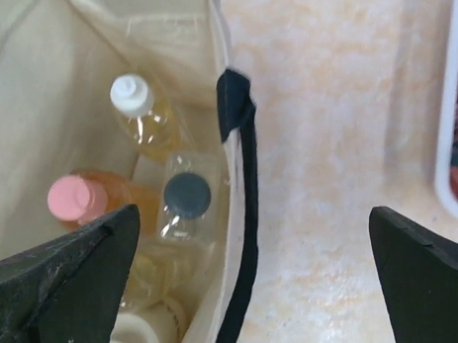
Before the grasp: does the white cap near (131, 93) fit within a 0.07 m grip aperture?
yes
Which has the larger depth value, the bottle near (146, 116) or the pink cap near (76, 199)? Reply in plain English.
Comparing how far the bottle near (146, 116) and the pink cap near (76, 199) are from the camera, the farther is the bottle.
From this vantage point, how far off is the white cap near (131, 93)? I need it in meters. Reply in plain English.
The camera is separated from the white cap near (131, 93) by 0.304 m.
